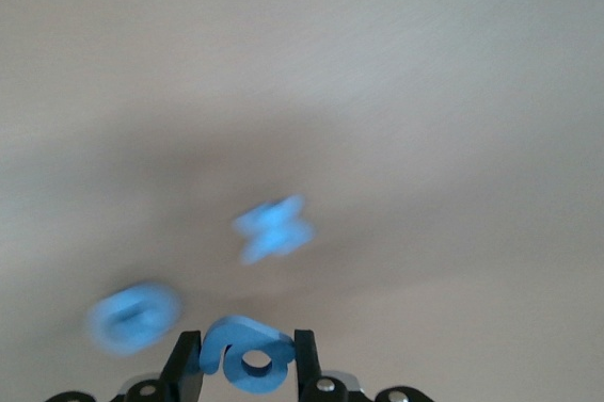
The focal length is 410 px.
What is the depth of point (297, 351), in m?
0.138
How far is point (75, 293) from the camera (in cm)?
21.6
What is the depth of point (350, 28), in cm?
18.7
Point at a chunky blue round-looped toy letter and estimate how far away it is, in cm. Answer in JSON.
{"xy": [234, 334], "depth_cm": 14.7}
